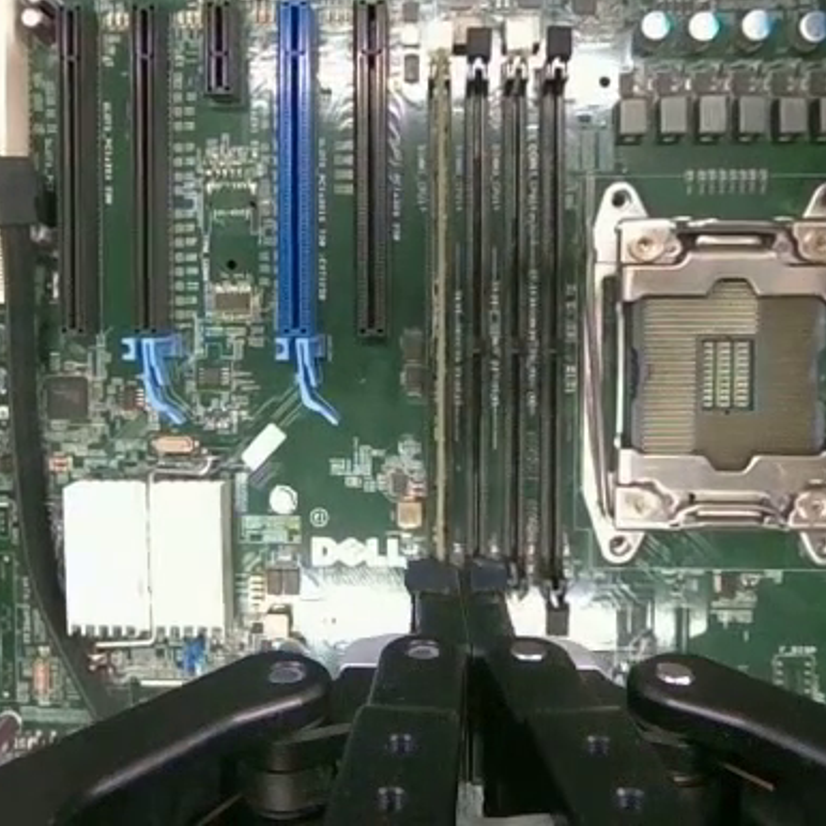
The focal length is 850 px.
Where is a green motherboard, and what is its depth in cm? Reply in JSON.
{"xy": [392, 439], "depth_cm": 23.3}
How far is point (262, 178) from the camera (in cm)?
23.4
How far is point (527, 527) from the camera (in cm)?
23.0
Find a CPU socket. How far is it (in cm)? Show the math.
Position in the image: (726, 409)
Opposite edges: (727, 221), (727, 527)
Apparent size = 527 - 221 = 306 px
True size ≈ 8.2 cm
Distance = focal length · true size / apparent size = 850 · 8.2 / 306 = 22.8 cm
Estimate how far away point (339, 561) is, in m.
0.235
